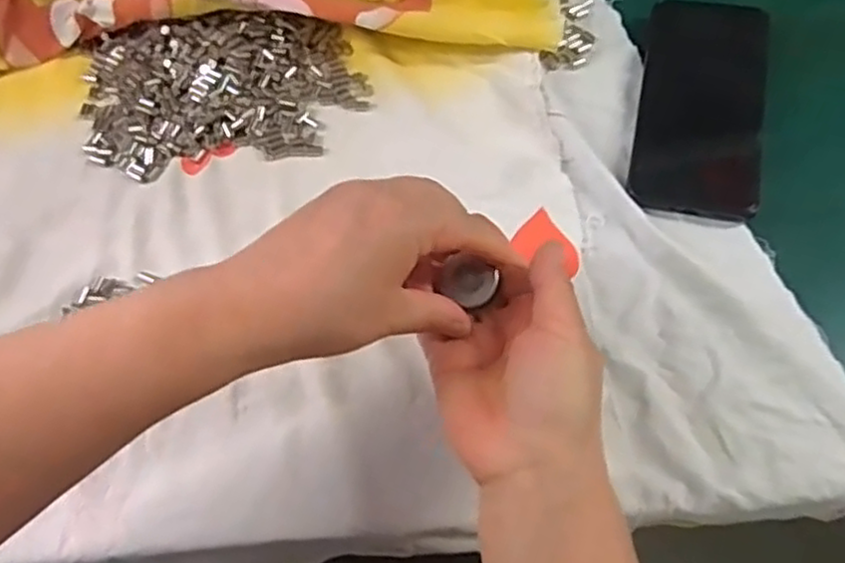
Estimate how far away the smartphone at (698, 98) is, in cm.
46.0
